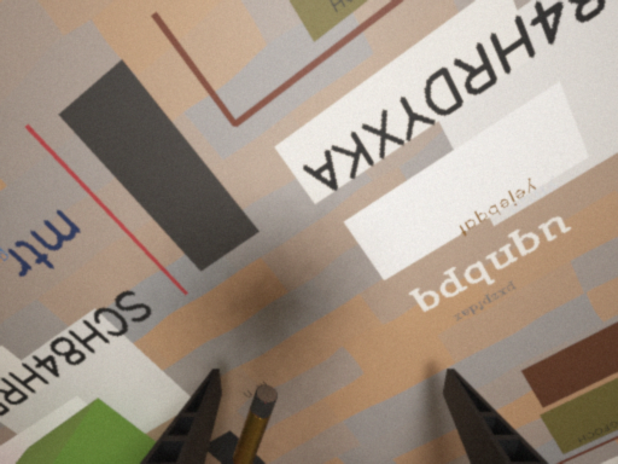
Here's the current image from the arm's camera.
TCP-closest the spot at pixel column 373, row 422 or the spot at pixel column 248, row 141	the spot at pixel column 373, row 422
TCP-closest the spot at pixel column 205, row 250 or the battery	the battery
